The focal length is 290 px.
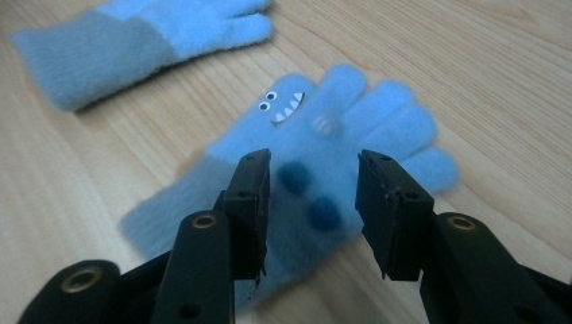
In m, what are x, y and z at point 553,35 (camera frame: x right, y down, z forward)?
(0.147, -0.069, 0.160)

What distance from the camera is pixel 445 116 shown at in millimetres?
141

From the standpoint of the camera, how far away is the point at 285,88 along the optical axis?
0.443 ft

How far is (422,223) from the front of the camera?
0.227 ft

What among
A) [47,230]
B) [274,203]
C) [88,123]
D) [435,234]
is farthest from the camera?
[88,123]

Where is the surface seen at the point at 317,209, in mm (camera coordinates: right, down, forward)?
(11, 17, 102)

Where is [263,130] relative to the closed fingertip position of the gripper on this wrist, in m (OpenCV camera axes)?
(-0.018, -0.020, 0.009)

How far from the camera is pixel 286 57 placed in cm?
15.9

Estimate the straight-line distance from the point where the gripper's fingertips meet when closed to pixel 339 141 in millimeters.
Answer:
20

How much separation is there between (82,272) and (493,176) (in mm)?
150

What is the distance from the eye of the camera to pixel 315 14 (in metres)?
0.172

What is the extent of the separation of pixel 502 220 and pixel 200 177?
0.124 m

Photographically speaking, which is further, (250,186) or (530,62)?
(530,62)

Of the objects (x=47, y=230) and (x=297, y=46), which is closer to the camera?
(x=47, y=230)

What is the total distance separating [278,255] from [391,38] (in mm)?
134

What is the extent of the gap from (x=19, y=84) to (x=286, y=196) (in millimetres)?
164

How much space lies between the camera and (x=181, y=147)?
139 millimetres

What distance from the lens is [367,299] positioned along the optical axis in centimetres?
11.0

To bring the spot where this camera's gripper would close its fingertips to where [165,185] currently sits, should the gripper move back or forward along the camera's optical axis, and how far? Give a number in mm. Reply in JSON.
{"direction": "forward", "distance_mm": 19}

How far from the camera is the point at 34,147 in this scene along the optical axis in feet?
0.466

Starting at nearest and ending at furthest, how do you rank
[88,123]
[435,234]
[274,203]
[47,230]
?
[435,234], [274,203], [47,230], [88,123]

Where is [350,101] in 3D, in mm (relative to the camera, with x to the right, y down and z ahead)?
(28, -26, 129)

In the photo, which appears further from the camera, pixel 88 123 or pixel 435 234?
pixel 88 123

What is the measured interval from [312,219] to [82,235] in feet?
0.323

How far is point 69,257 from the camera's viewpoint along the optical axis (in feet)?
0.394

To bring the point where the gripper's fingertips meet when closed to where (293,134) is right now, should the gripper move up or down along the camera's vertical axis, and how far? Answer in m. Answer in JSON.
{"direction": "up", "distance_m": 0.018}

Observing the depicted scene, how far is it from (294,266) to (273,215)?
19 mm
